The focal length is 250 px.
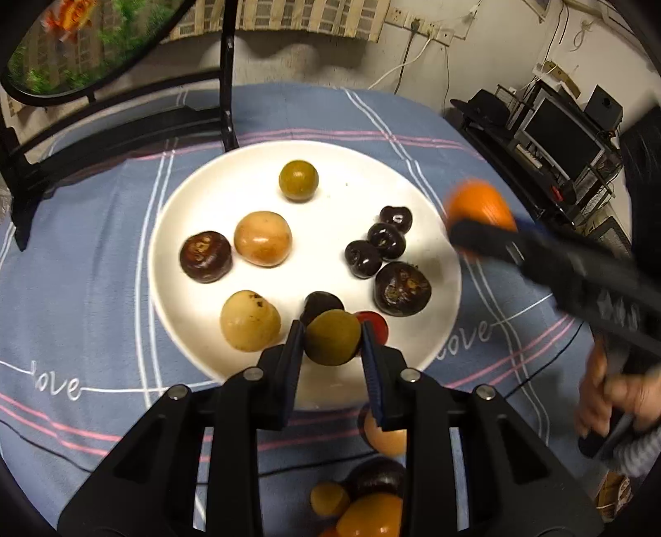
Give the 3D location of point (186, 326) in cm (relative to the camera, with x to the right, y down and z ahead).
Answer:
(-9.1, 4.1, 13.8)

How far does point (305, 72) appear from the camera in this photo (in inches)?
29.63

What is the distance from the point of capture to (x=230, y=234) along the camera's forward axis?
20.6 centimetres

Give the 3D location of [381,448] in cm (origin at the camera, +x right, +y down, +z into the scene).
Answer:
(3.3, 12.1, 13.0)

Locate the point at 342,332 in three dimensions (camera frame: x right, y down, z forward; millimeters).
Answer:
(5, 30, 107)

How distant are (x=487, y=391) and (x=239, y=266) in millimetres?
182

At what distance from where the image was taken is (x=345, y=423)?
0.15m

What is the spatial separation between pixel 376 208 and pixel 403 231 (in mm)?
43

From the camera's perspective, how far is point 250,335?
0.14 m

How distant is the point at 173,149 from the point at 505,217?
1.192 feet

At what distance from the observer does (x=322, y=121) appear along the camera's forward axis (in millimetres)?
326

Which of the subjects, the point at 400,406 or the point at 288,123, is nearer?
the point at 400,406

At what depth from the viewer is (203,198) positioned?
0.20 metres

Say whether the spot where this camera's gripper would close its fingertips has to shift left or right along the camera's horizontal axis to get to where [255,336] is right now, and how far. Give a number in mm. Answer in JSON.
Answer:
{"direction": "left", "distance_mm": 43}

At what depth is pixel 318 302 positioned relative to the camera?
6.45 inches

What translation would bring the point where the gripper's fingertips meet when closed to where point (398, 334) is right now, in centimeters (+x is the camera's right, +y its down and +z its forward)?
(5.3, 2.1, 5.3)

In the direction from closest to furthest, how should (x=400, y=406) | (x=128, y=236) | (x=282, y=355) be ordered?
(x=400, y=406) < (x=282, y=355) < (x=128, y=236)

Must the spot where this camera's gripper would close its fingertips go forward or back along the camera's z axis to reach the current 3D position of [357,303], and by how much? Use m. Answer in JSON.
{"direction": "forward", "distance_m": 0.066}

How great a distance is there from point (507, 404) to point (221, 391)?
0.295ft

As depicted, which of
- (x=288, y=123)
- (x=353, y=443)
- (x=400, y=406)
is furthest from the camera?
(x=288, y=123)

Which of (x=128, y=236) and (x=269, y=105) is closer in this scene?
(x=128, y=236)

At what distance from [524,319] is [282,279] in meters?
0.26

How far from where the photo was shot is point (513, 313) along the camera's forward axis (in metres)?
0.22

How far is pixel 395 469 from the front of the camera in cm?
12.0

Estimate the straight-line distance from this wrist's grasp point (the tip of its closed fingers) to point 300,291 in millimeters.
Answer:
67

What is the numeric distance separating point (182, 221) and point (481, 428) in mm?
228

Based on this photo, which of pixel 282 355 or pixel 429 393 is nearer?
pixel 429 393
